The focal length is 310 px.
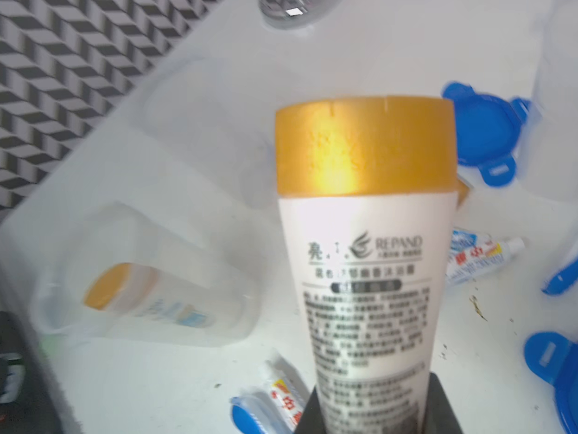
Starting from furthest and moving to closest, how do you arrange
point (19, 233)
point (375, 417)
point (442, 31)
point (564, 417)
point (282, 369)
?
point (19, 233)
point (442, 31)
point (282, 369)
point (564, 417)
point (375, 417)

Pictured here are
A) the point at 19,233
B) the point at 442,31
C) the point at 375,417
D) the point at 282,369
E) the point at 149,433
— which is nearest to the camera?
the point at 375,417

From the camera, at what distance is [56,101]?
58.6 centimetres

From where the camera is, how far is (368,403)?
0.06m

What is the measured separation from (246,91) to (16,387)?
397 millimetres

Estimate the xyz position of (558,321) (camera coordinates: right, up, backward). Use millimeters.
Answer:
(203, -74, -197)

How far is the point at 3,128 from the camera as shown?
1.851ft

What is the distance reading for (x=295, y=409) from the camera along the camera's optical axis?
25.1cm

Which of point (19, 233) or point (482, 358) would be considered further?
point (19, 233)

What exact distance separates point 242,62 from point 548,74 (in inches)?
17.06

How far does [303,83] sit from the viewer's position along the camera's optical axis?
16.84 inches

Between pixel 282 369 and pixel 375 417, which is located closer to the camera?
pixel 375 417

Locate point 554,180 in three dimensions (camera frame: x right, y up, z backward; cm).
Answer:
(20.6, 2.7, -20.4)

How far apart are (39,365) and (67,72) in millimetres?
407

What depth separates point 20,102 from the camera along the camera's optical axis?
563mm

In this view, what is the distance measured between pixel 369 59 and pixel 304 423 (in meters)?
0.41

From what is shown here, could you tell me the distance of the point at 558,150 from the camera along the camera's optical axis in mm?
181

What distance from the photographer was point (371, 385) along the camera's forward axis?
0.06 m

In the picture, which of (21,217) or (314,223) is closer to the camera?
(314,223)

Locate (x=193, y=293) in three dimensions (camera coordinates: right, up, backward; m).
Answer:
(-0.069, -0.054, -0.258)

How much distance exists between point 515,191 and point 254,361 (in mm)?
278

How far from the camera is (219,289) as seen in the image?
279 mm

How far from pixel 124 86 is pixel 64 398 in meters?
0.47
